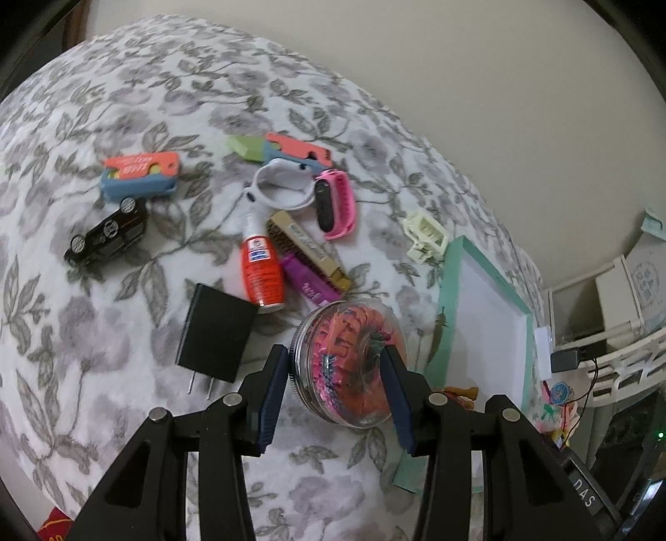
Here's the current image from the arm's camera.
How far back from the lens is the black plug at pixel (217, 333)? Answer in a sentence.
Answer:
The estimated depth of the black plug at pixel (217, 333) from the camera is 136 mm.
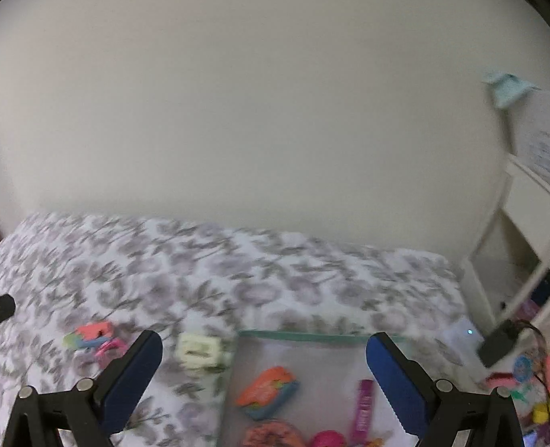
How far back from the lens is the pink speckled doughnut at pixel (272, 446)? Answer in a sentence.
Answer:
The estimated depth of the pink speckled doughnut at pixel (272, 446) from the camera is 170 mm.
